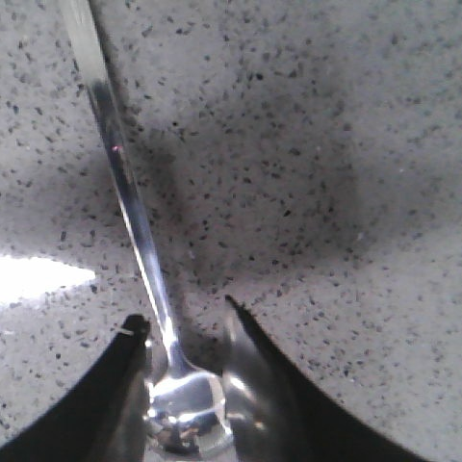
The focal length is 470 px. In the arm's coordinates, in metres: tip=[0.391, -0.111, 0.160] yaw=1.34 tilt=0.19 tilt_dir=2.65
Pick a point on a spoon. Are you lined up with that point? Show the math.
Spoon: pixel (189, 428)
Spot straight below the gripper: (184, 287)
Gap right in the image ≈ 0.000 m
Gap up in the image ≈ -0.054 m
Image right, in the arm's axes = (cos(yaw), sin(yaw)) = (cos(1.34), sin(1.34)) = (0.229, 0.973)
Image up, in the arm's axes = (-sin(yaw), cos(yaw)) = (-0.973, 0.229)
Move = gap right · image right + gap up · image up = 0.000 · (0.229, 0.973) + (-0.054) · (-0.973, 0.229) = (0.053, -0.012) m
New position = tip + move = (0.391, -0.111) + (0.053, -0.012) = (0.444, -0.123) m
Length of the move = √(0.053² + (-0.012)²) = 0.054 m
Lined up (within 0.02 m)? 0.054 ≥ 0.02, so no
